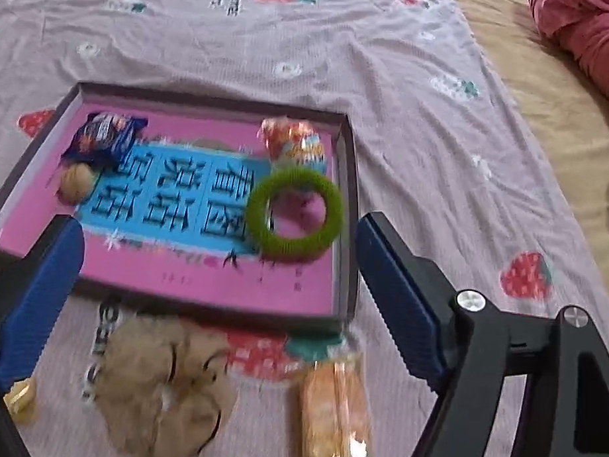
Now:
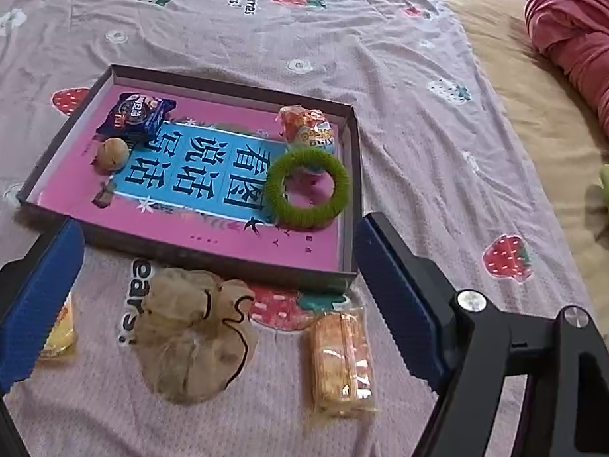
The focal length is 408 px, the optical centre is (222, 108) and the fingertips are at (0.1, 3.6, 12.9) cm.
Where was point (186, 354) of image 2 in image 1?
[151, 417]
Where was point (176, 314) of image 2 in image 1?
[139, 374]
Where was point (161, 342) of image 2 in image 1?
[126, 401]
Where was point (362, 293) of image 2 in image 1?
[361, 332]
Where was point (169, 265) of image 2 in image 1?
[138, 310]
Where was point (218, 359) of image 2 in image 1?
[188, 423]
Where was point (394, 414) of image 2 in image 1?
out of view
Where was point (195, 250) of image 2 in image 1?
[167, 291]
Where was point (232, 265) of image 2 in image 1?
[209, 307]
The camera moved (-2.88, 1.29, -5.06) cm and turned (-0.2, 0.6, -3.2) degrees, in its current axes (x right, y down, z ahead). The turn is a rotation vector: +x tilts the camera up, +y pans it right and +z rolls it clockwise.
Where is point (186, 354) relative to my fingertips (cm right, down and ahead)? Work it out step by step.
In image 1: (151, 417)
Lens distortion: too large to triangulate
Depth by eye ≈ 23.2 cm
Right of the camera ≈ -2.4 cm
Down from the camera ≈ 16.1 cm
From the fingertips = (right, down, depth) - fingertips = (-2.4, 16.1, 23.2) - (0.1, 3.6, 12.9) = (-2.5, 12.5, 10.3) cm
Between the fingers? no
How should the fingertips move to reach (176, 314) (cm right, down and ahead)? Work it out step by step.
In image 1: (139, 374)
Lens distortion: too large to triangulate
Depth by eye ≈ 24.7 cm
Right of the camera ≈ -3.0 cm
Down from the camera ≈ 13.7 cm
From the fingertips = (right, down, depth) - fingertips = (-3.0, 13.7, 24.7) - (0.1, 3.6, 12.9) = (-3.1, 10.1, 11.8) cm
Between the fingers? no
